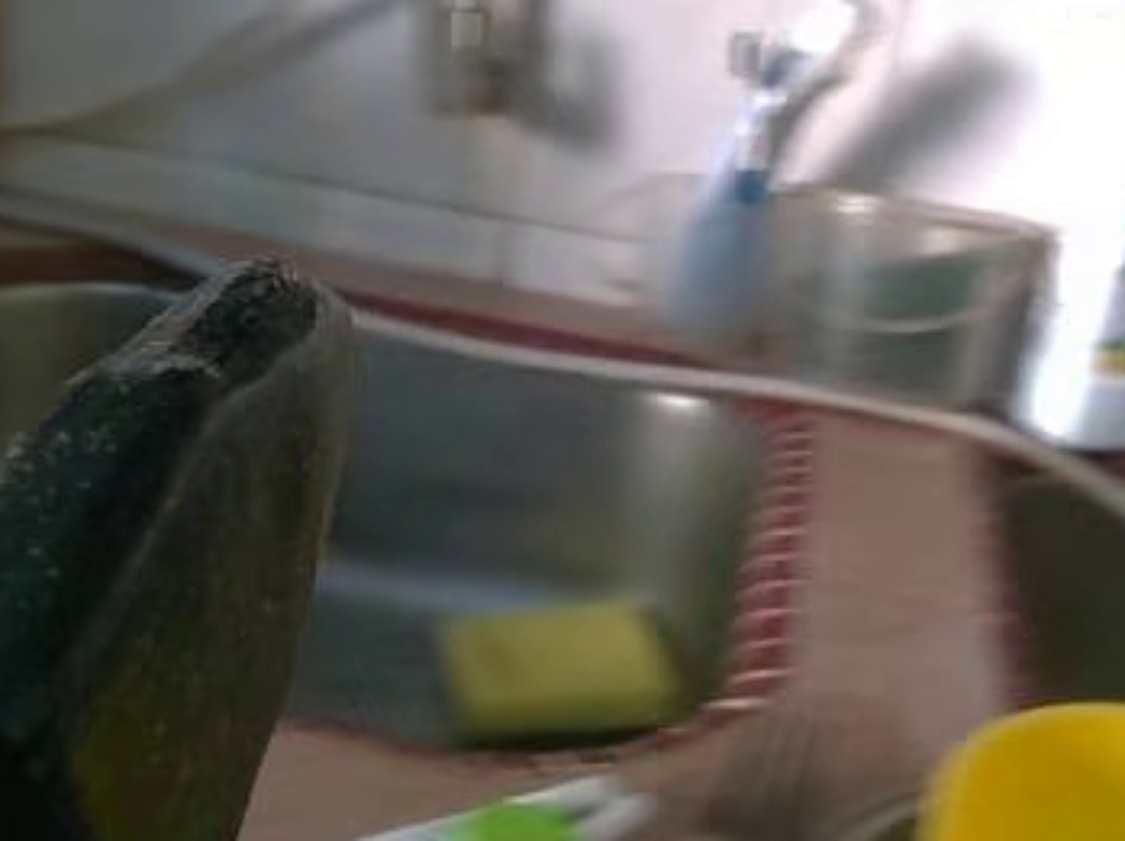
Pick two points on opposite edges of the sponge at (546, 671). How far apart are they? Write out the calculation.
Real span ≈ 10.5 cm
Endpoints: (445, 679), (673, 662)
Apparent span = √((673 − 445)² + (679 − 662)²) = 229 px
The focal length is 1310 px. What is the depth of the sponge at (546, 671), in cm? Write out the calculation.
Distance from the camera = focal length × real span ÷ apparent span = 1310 × 10.5 ÷ 229 = 60.1 cm
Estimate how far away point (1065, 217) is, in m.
0.585
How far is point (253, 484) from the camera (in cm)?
7.7
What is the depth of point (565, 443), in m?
0.634
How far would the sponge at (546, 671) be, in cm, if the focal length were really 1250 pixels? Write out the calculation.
Distance from the camera = focal length × real span ÷ apparent span = 1250 × 10.5 ÷ 229 = 57.3 cm
